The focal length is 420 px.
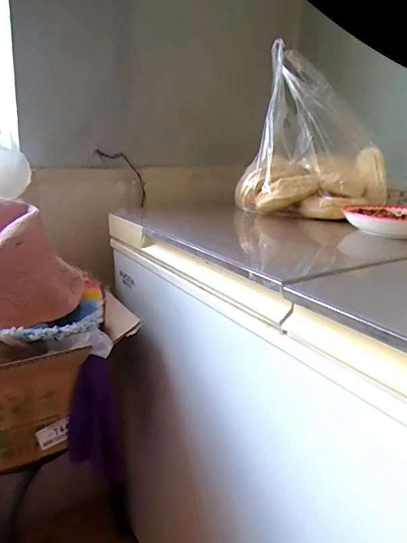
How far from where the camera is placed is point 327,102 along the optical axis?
0.758 meters

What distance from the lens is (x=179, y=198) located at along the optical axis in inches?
42.82

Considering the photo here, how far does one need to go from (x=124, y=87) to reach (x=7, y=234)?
0.488 m

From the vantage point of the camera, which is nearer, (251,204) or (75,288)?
(75,288)

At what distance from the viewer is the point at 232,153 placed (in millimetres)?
1224

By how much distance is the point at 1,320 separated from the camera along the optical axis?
0.634 meters

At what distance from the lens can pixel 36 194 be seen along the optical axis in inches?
35.10

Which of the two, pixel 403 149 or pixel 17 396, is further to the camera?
pixel 403 149

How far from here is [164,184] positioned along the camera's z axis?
1055 mm

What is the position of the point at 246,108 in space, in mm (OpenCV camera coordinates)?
(122, -458, 1191)

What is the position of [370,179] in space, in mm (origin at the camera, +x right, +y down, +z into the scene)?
(314, -173, 799)

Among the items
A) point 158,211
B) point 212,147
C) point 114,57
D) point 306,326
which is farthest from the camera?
point 212,147

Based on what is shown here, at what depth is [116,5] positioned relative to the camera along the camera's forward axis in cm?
86.8

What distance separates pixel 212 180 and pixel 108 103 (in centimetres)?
33.9

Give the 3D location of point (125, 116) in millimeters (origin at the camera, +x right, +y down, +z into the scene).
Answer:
(-180, -358, 983)

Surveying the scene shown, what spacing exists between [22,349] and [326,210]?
0.547m

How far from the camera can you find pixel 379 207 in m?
0.758

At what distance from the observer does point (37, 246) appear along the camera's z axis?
655mm

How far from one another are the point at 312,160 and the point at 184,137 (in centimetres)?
46.1

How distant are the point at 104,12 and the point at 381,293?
80.3 centimetres

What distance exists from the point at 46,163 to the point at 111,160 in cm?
15.6

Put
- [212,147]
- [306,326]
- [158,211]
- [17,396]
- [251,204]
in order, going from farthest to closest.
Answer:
1. [212,147]
2. [158,211]
3. [251,204]
4. [17,396]
5. [306,326]

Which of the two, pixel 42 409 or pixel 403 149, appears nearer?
pixel 42 409
